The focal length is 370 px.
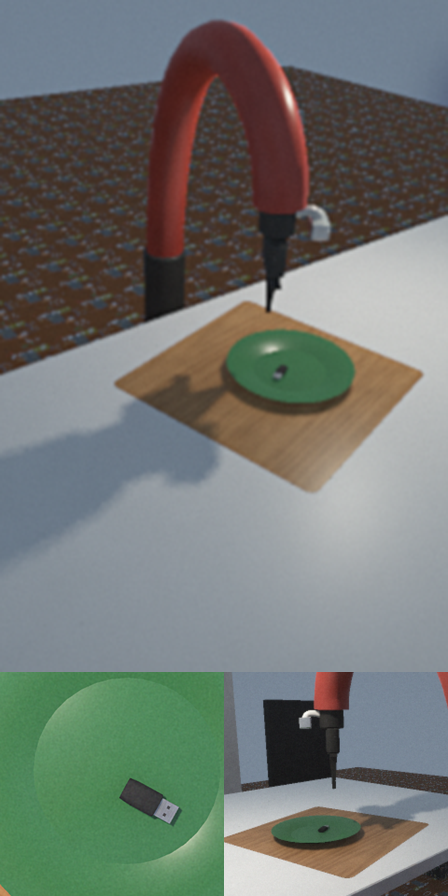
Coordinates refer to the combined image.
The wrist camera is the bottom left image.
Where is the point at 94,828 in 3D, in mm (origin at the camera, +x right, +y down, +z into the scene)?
(-11, 29, 246)

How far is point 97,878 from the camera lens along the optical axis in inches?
9.61

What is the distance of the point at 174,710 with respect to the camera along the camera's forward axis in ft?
0.778

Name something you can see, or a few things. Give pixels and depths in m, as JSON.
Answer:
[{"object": "plug", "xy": [147, 801], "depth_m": 0.233}, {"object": "plate", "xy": [113, 728], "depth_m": 0.239}]

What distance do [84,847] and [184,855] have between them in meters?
0.064

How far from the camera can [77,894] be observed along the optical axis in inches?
9.50

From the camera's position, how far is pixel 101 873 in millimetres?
245

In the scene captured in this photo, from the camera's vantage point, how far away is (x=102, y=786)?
0.243m

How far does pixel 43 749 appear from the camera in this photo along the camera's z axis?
242mm

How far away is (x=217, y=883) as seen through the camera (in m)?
0.236

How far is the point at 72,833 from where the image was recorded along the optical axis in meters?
0.246

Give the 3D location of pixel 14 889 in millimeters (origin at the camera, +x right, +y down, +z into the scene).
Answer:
(-61, 66, 237)
